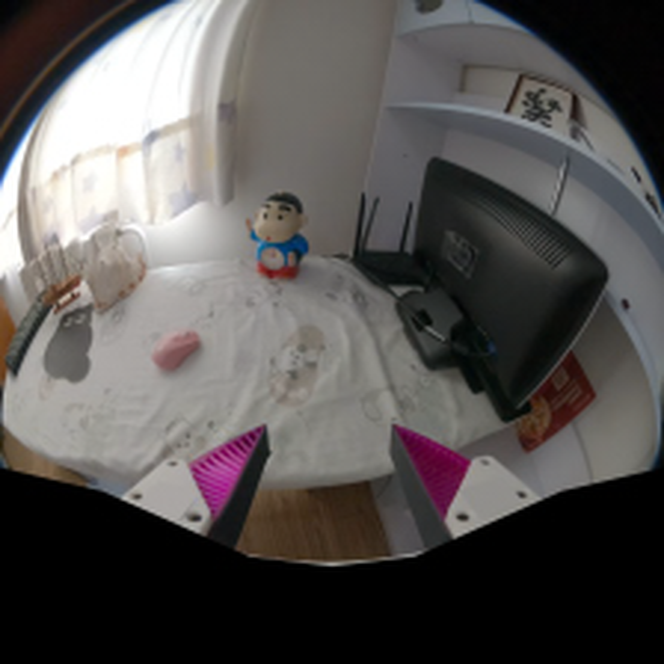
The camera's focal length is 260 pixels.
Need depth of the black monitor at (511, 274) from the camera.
About 13.4 inches.
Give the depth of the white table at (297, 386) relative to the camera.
About 18.0 inches.
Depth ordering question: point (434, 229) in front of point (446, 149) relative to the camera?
Yep.
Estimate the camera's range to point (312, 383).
About 18.3 inches.
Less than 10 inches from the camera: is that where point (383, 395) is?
Nope.
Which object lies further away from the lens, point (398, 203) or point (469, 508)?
Point (398, 203).
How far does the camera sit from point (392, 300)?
About 26.9 inches.
